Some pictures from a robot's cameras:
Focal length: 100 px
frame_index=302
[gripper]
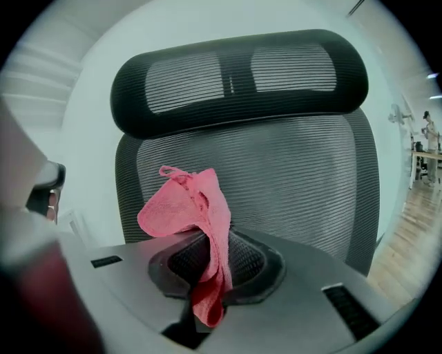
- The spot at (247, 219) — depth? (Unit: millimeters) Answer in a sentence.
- The z-distance from the camera to the spot at (247, 219) is 133 mm.
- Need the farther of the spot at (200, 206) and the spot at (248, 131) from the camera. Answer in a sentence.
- Between the spot at (200, 206) and the spot at (248, 131), the object deeper in the scene is the spot at (248, 131).
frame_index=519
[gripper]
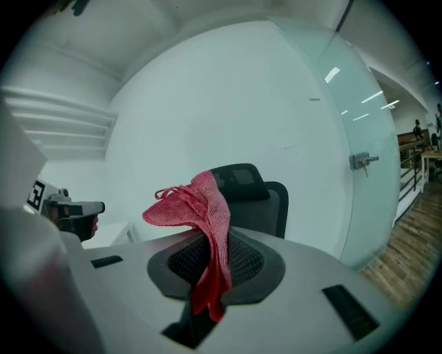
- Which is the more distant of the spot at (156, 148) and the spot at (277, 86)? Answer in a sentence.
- Of the spot at (156, 148) and the spot at (277, 86), the camera is farther from the spot at (156, 148).
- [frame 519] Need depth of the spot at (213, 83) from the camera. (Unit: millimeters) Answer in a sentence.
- Looking through the camera, the spot at (213, 83) is about 593 mm away.
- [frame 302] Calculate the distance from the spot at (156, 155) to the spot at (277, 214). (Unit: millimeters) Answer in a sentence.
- In the real scene, the spot at (156, 155) and the spot at (277, 214) are separated by 213 mm, point to point.
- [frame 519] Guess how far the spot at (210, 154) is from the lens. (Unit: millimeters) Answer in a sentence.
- The distance from the camera to the spot at (210, 154) comes out to 641 mm.
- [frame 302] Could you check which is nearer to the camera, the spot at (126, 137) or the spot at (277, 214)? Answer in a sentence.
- In the depth comparison of the spot at (126, 137) and the spot at (277, 214), the closer one is the spot at (277, 214).
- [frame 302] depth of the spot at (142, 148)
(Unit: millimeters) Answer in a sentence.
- The spot at (142, 148) has a depth from the camera of 173 mm.
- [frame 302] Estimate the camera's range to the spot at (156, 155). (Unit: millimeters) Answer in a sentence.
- Looking through the camera, the spot at (156, 155) is about 164 mm away.
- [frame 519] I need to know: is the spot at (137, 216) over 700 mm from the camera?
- Yes.
